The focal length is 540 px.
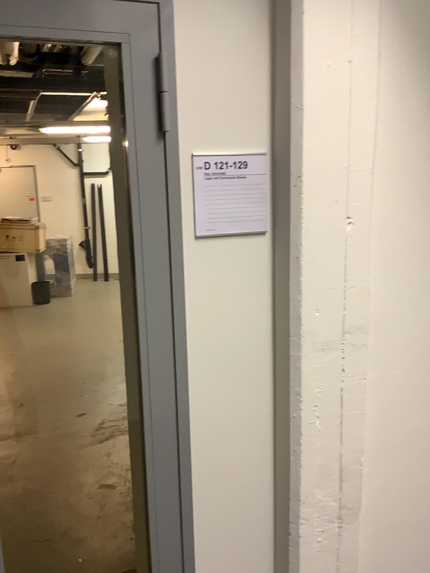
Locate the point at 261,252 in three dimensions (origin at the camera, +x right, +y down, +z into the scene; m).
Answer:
(0.13, -0.10, 1.52)

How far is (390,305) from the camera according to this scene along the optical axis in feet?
5.25

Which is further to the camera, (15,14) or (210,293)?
(210,293)

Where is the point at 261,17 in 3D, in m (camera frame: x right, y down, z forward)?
(0.12, -0.69, 1.39)

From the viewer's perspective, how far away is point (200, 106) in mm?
1385

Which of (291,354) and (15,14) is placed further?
(291,354)

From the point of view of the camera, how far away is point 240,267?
1.51 metres

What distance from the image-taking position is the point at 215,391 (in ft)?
5.08

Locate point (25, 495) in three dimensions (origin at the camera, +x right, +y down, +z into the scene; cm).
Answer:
(-121, 134, 344)

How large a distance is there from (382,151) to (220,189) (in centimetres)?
47

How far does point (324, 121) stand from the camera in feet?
4.56

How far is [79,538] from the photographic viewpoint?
299 centimetres

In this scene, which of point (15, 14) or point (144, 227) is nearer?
point (15, 14)

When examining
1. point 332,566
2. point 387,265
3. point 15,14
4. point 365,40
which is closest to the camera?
point 15,14

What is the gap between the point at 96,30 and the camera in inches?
49.2

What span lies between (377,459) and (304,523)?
1.01 feet

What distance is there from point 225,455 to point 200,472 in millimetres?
90

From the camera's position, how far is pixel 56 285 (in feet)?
11.4

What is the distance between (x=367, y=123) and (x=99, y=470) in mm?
3054

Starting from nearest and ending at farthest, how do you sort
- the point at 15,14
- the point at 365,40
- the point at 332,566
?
1. the point at 15,14
2. the point at 365,40
3. the point at 332,566

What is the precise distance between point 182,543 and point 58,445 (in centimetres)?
271

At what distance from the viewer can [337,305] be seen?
150cm

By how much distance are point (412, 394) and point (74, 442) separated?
3.04m
